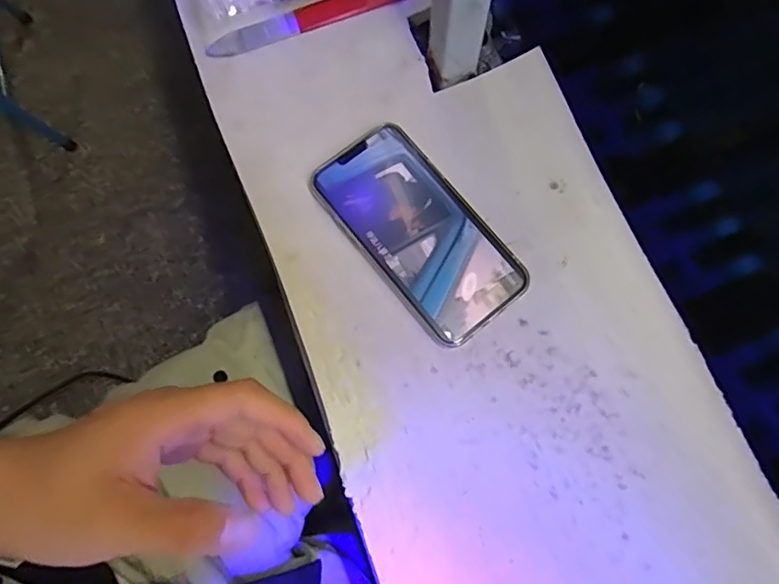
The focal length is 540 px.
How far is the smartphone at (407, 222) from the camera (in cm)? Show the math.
Edge pixels: (345, 149), (490, 319)
True size parallel to the image plane ≈ 16.0 cm
Size in pixels = sqrt((490 - 345)^2 + (319 - 149)^2) = 223 px
Depth = focal length * true size / size in pixels = 540 * 16.0 / 223 = 38.7 cm
